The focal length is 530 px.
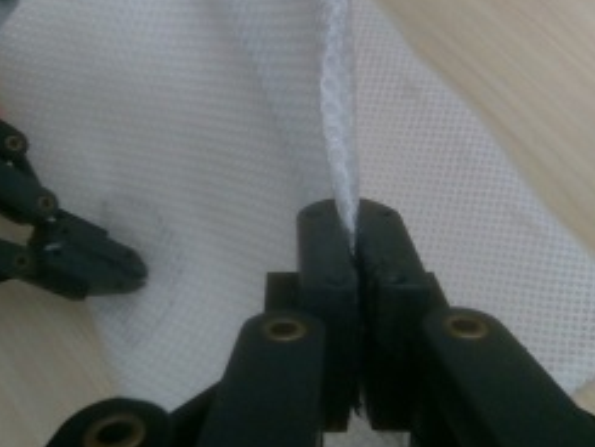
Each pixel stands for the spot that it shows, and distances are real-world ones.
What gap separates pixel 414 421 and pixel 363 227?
0.112ft

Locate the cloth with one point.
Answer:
(462, 195)

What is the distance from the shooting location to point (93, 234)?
0.200 meters

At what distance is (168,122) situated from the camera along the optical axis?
8.97 inches

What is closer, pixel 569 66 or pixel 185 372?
pixel 185 372

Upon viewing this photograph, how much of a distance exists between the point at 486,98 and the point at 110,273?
0.192 metres

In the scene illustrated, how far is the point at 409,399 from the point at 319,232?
0.032 m

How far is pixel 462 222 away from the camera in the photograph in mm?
242

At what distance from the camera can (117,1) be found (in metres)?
0.238

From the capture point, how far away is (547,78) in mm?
263

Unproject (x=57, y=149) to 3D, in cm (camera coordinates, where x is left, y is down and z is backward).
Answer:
(11.0, -3.4, -24.0)

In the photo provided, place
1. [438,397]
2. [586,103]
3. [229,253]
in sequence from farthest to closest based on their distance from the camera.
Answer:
[586,103]
[229,253]
[438,397]

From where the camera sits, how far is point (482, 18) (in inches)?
10.68

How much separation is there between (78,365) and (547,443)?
209 mm

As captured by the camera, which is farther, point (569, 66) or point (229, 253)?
point (569, 66)

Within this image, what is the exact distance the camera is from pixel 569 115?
0.257 meters

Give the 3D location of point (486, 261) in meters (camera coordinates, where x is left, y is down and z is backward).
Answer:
(-0.085, 0.017, -0.237)

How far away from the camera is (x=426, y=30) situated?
0.269m
